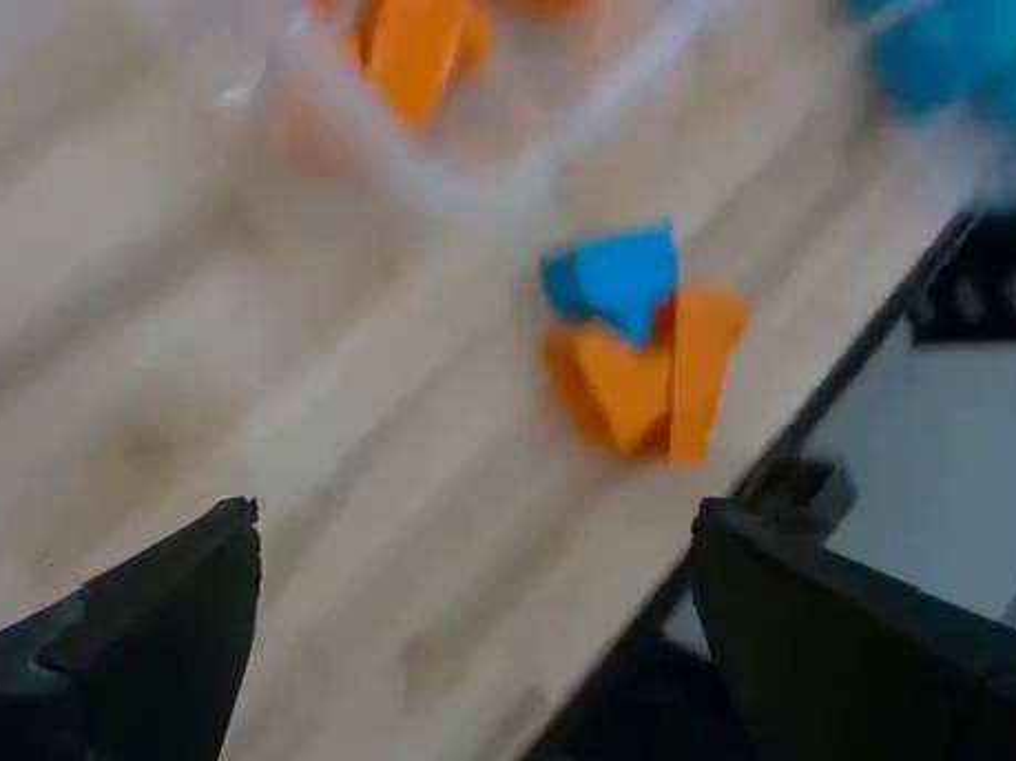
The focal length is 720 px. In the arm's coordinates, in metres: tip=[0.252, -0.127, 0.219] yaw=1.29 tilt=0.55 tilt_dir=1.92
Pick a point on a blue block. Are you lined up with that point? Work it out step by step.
Blue block: at (607, 279)
Spot straight below the gripper: (210, 433)
Error right in the image ≈ 0.187 m
Error up in the image ≈ 0.072 m
Image right, in the arm's axes = (cos(yaw), sin(yaw)) = (cos(1.29), sin(1.29)) = (0.277, 0.961)
Image up, in the arm's axes = (-sin(yaw), cos(yaw)) = (-0.961, 0.277)
Move = error right * image right + error up * image up = 0.187 * (0.277, 0.961) + 0.072 * (-0.961, 0.277) = (-0.017, 0.200) m
Goal = tip + move = (0.252, -0.127) + (-0.017, 0.200) = (0.235, 0.073) m
Length of the move = sqrt((-0.017)^2 + 0.200^2) = 0.201 m
Lined up (within 0.02 m)? 0.201 >= 0.02, so no
